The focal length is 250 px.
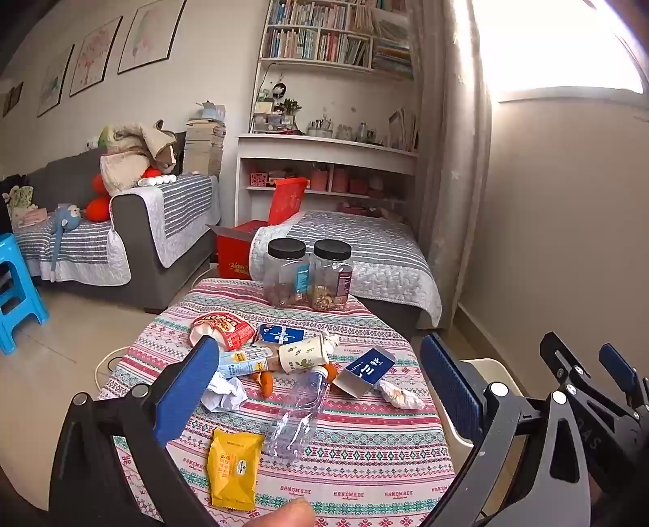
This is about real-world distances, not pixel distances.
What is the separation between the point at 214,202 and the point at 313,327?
3.603 feet

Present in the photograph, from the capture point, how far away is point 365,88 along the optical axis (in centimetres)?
130.1

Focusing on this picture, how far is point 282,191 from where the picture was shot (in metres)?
0.957

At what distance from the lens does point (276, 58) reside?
42.11 inches

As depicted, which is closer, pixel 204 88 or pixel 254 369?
pixel 254 369

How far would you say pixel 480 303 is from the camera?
0.917 metres

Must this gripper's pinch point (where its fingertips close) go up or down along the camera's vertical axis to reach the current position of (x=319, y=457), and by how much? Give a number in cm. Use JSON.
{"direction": "down", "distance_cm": 23.9}

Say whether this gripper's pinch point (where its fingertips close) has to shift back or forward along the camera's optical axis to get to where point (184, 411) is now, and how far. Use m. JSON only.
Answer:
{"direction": "back", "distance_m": 0.059}

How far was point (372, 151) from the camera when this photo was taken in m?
1.098

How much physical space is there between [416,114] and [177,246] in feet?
4.695

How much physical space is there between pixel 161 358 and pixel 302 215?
31.48 inches

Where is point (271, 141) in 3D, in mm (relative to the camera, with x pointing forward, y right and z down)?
(1052, -227, -596)

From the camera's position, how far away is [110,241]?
712mm

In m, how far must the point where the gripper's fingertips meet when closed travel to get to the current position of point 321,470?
0.282

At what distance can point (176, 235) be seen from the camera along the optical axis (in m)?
0.934

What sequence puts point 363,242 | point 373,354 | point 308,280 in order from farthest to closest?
point 363,242
point 308,280
point 373,354

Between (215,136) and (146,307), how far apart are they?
0.982m

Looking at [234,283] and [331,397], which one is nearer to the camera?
[331,397]

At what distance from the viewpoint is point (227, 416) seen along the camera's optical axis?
33.3 cm

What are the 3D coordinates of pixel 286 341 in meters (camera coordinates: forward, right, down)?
(0.495, -0.069, 0.150)

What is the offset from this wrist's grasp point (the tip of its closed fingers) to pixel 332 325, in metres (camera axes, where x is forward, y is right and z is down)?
(0.454, 0.030, 0.101)

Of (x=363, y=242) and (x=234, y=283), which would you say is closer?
(x=234, y=283)

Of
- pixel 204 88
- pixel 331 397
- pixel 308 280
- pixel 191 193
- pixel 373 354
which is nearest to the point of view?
pixel 331 397

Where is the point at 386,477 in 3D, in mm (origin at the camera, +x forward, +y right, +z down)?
(254, 95, 299)

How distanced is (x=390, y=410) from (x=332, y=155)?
3.532ft

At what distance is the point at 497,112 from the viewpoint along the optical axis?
28.14 inches

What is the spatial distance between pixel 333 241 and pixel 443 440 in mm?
520
